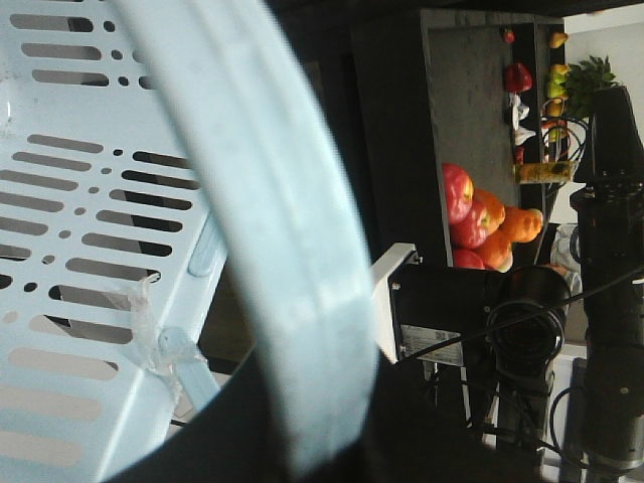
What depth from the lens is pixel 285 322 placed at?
0.081m

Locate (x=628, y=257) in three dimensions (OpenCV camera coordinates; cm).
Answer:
(24.0, 2.8, 37.8)

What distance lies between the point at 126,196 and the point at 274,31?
0.244 m

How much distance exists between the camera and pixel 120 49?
1.013 feet

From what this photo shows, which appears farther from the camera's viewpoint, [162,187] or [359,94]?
[359,94]

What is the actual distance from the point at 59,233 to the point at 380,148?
57.7 cm

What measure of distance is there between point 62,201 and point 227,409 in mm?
253

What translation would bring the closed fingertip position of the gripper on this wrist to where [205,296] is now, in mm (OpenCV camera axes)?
(-56, 10, 138)

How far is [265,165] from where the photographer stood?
62 millimetres

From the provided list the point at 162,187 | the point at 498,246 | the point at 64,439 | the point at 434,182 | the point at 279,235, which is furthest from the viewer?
the point at 498,246

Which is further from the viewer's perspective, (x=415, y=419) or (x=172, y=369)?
(x=172, y=369)

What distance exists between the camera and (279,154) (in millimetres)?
62

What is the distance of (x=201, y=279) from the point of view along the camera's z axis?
26.2 cm

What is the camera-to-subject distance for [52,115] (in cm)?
31.5

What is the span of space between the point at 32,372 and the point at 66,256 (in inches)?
2.52

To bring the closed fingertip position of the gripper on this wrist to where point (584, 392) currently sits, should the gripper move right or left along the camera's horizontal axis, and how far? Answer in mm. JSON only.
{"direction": "right", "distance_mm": 238}

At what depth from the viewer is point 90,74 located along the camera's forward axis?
0.315m

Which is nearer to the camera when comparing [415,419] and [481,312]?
[415,419]

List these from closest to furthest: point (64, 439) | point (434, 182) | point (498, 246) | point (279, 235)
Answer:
1. point (279, 235)
2. point (64, 439)
3. point (434, 182)
4. point (498, 246)

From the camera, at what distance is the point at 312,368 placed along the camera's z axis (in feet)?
0.278

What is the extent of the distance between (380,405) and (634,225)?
38.3 cm

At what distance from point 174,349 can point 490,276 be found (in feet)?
1.239

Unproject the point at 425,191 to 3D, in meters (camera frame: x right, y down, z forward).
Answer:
(0.176, -0.045, 0.769)

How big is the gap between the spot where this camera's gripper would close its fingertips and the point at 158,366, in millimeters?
131

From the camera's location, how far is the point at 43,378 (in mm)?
219

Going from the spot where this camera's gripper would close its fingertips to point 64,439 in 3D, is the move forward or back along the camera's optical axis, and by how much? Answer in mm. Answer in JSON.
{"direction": "forward", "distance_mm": 87}

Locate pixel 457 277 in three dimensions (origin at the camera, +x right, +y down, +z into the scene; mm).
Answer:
(160, 62, 546)
